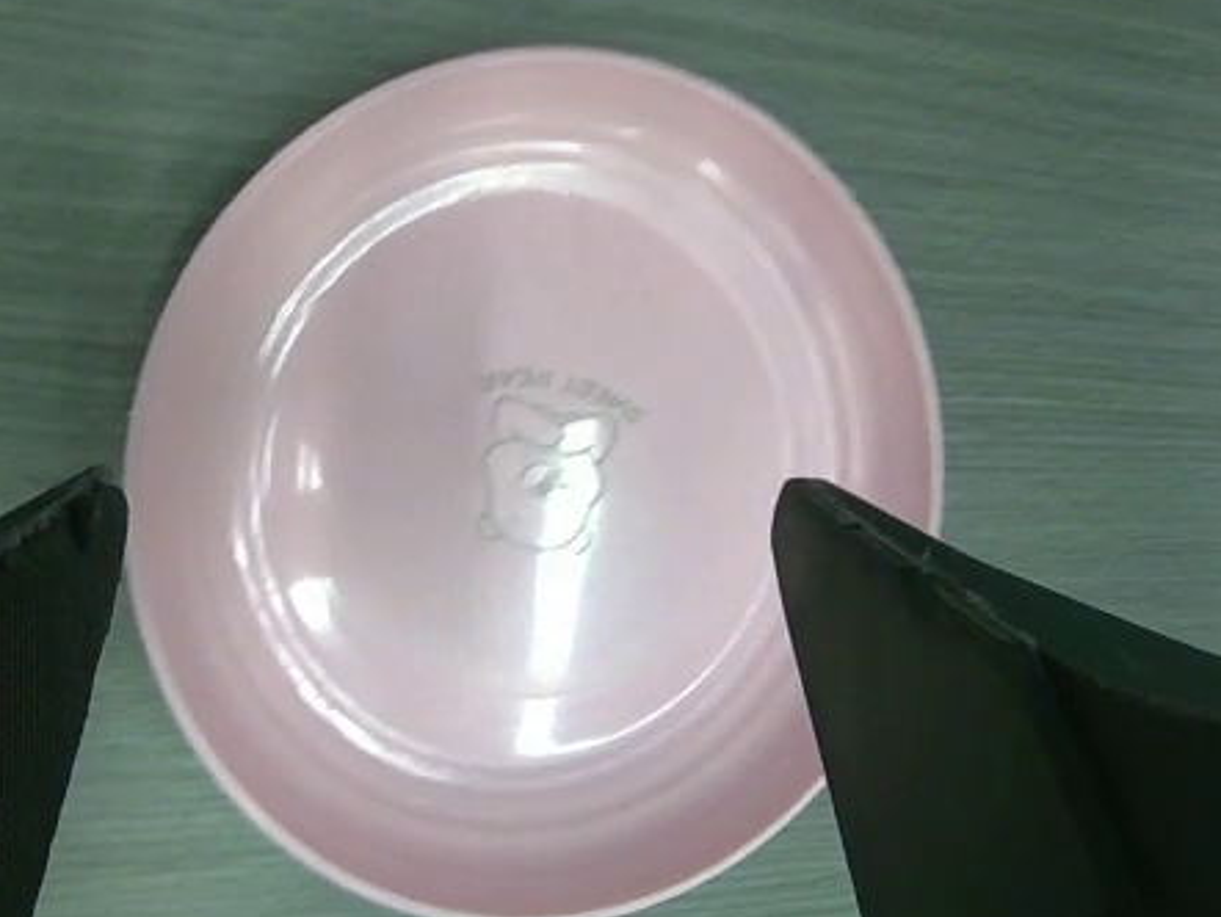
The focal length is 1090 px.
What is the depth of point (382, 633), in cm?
25.2
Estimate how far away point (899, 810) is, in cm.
11.0
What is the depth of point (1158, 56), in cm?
33.5
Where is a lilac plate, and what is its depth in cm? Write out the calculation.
Position in the image: (495, 368)
Edge pixels: (341, 882), (703, 82)
Size in pixels = √((703 - 341)² + (882 - 82)²) = 878 px
Actual size ≈ 19.4 cm
Depth = focal length · actual size / size in pixels = 1090 · 19.4 / 878 = 24.1 cm
